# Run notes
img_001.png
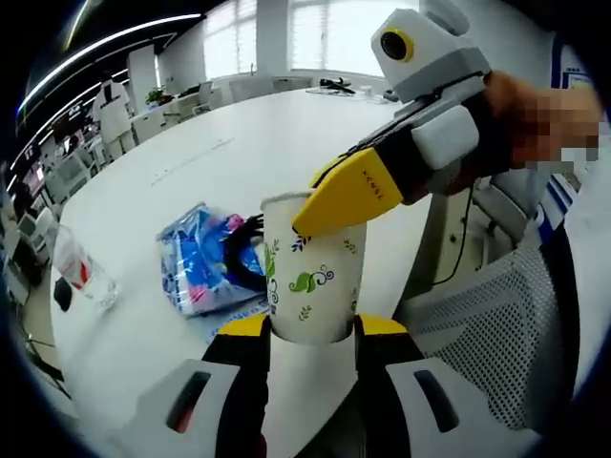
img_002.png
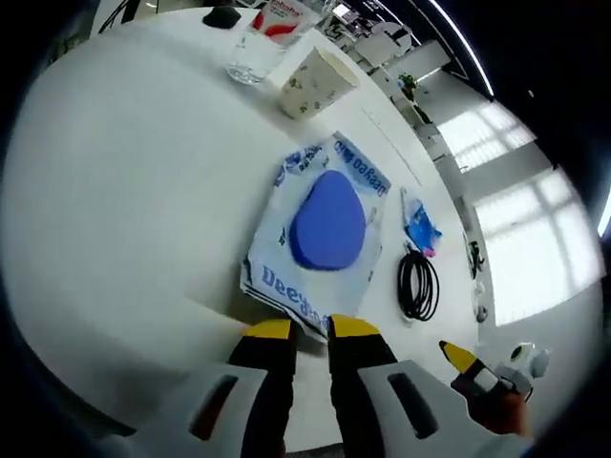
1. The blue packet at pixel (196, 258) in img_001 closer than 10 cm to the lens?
No
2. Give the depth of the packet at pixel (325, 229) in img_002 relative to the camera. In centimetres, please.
17.1
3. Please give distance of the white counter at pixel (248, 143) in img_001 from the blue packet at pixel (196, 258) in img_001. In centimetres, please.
41.0
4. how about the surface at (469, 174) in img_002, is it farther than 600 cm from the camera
No
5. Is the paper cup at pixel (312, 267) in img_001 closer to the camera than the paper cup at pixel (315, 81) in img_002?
Yes
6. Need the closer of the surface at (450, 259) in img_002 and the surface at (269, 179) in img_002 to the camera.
surface at (269, 179) in img_002
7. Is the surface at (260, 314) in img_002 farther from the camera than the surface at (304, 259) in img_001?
Yes
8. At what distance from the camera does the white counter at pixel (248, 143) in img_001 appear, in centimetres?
51.9
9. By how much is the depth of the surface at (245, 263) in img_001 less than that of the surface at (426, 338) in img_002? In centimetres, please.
4.9
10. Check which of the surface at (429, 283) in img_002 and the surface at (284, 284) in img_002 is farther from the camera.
surface at (429, 283) in img_002
